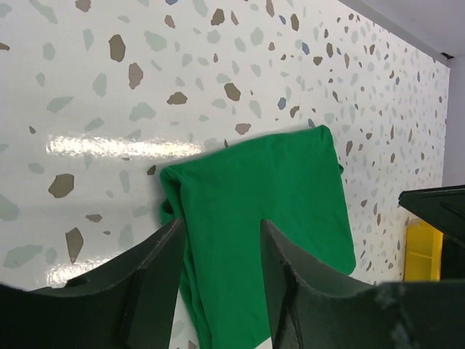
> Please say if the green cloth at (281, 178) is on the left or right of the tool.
right
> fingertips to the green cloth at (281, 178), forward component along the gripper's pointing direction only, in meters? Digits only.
0.129
